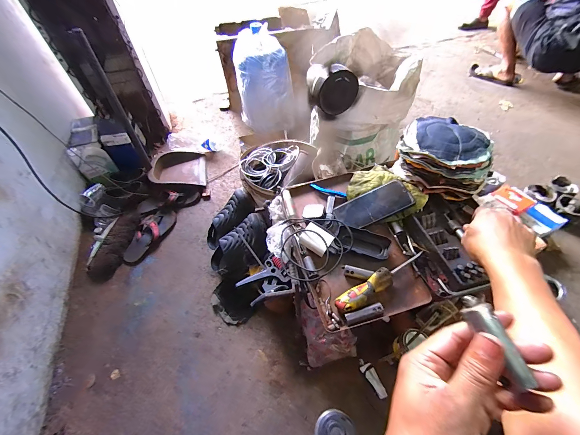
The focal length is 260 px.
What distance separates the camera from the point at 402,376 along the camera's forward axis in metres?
0.216

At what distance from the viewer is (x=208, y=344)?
0.797 m

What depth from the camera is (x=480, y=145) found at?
531 millimetres

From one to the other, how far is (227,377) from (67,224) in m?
0.846

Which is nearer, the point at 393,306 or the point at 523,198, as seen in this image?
the point at 393,306

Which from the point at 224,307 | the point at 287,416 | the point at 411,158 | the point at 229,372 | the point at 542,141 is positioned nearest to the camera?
the point at 411,158

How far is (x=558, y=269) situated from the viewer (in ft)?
2.895

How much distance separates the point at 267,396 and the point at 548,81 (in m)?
2.323

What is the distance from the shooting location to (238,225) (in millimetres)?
832

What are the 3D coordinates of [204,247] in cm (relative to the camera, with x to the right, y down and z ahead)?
(-33.1, 11.6, 100.9)

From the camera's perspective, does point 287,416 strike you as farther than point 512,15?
No

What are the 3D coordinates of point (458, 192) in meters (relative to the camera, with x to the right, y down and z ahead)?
(0.367, -0.055, 0.565)

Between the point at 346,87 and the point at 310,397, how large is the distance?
0.749m

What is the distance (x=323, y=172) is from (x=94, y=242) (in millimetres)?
938

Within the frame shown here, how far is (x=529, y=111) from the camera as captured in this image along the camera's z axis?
1449 millimetres

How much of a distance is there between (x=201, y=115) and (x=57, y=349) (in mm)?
1303

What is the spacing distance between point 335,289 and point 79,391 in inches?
31.46

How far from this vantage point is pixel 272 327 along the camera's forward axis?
80.1 cm

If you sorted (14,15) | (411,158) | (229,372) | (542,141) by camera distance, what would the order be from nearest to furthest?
(411,158)
(229,372)
(14,15)
(542,141)

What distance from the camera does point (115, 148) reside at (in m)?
1.165

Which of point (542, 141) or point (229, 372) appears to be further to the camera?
point (542, 141)

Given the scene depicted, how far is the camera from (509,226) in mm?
370

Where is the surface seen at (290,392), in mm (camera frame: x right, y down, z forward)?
(2, 471, 695)
